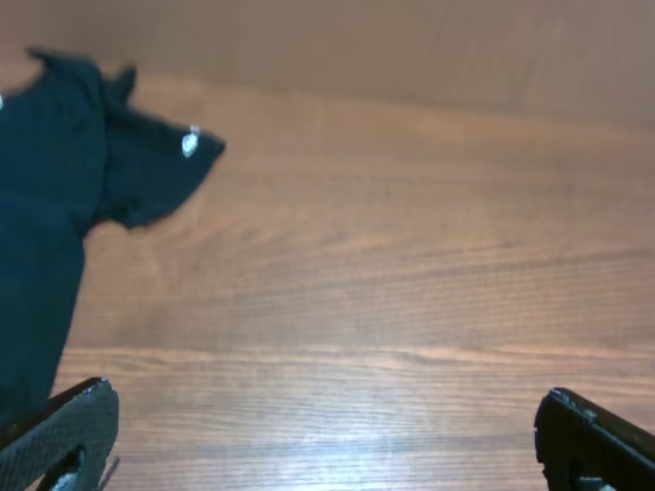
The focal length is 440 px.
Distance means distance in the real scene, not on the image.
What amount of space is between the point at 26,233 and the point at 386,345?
0.29 m

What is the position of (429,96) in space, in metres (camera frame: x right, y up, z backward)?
(0.140, 0.205, -0.608)

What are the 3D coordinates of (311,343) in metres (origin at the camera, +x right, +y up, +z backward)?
(-0.012, -0.077, -0.350)

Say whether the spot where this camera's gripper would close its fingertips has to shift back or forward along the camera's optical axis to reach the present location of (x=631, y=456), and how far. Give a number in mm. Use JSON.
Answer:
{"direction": "back", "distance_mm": 28}

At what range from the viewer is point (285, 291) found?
1.238ft

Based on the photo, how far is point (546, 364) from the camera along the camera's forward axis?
372 millimetres

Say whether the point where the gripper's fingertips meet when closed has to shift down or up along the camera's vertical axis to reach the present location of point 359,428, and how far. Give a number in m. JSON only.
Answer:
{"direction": "down", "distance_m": 0.096}

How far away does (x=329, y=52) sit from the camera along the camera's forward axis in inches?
21.46

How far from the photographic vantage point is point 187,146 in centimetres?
45.8

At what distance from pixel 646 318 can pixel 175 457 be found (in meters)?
0.44

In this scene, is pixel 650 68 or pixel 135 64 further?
pixel 650 68

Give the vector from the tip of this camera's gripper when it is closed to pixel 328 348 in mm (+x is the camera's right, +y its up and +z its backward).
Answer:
(1, -47, -254)

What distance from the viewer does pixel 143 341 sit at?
1.077ft

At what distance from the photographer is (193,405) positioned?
1.000ft

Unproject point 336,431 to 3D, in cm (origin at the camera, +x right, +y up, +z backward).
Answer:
(0.6, -13.0, -30.9)

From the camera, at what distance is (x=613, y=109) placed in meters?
0.65

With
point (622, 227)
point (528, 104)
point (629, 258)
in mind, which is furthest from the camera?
point (528, 104)

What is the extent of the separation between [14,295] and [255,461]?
204 millimetres

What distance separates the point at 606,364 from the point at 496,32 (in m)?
0.40

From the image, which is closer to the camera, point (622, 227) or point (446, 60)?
point (622, 227)

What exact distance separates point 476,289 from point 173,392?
0.28 m

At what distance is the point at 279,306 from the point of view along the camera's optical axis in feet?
1.21

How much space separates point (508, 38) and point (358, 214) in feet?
1.03

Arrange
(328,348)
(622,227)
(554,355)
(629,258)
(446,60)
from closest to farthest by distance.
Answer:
1. (328,348)
2. (554,355)
3. (629,258)
4. (622,227)
5. (446,60)

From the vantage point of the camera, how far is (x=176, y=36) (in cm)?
51.4

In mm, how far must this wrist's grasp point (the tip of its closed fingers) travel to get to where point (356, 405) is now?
244

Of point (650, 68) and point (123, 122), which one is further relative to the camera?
point (650, 68)
